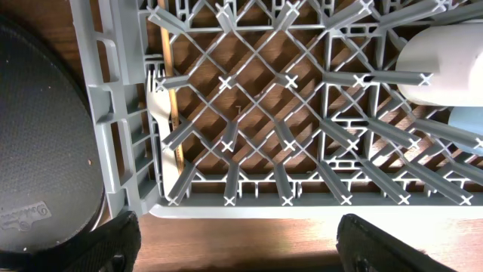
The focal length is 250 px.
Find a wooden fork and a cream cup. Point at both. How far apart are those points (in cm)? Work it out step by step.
Wooden fork: at (161, 106), depth: about 27.4 cm
Cream cup: at (445, 61), depth: about 19.5 cm
Difference in the image plane: about 25.5 cm
Depth difference = 27.4 - 19.5 = 7.9 cm
Straight-line distance = sqrt(difference in the image plane^2 + depth difference^2) = sqrt(25.5^2 + 7.9^2) = 26.7 cm
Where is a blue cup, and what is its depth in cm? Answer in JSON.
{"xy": [467, 124], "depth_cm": 24.7}
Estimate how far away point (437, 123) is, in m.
0.246
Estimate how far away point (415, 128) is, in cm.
27.7
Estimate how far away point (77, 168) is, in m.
0.327
